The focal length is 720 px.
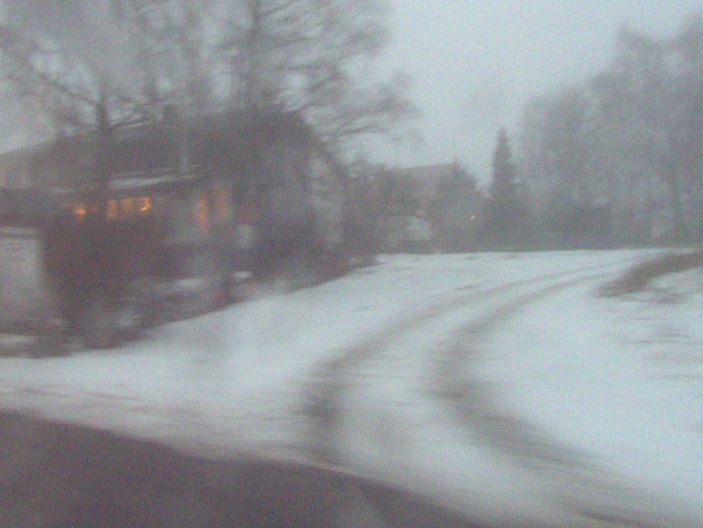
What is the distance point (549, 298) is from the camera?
20.0 m

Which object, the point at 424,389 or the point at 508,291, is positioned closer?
the point at 424,389

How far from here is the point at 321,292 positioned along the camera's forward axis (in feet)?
74.5

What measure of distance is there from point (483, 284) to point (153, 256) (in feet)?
43.3

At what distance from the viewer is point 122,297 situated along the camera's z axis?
12672 millimetres

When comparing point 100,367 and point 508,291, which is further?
point 508,291

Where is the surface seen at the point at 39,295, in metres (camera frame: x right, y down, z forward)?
(-5.46, 0.54, 11.93)

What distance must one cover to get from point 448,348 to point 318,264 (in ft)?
48.1

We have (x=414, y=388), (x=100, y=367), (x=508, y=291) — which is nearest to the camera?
(x=414, y=388)

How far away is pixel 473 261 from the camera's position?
111 feet

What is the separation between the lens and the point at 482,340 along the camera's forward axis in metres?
13.2

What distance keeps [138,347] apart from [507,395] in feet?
24.7

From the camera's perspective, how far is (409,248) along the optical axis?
4335 cm

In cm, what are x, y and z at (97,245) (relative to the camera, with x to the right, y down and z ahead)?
(-471, -33, 1281)

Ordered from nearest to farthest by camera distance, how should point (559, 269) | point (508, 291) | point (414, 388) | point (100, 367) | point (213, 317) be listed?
point (414, 388) → point (100, 367) → point (213, 317) → point (508, 291) → point (559, 269)

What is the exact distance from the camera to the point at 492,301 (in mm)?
19777

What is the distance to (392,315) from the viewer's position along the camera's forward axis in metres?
16.6

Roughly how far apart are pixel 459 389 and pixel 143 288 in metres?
7.17

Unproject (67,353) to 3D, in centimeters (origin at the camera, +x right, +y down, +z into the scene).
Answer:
(-481, 148, 1158)

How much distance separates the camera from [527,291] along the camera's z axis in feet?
71.5

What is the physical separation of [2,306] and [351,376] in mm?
6191

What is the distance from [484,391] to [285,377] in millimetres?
2539

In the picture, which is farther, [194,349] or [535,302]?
[535,302]
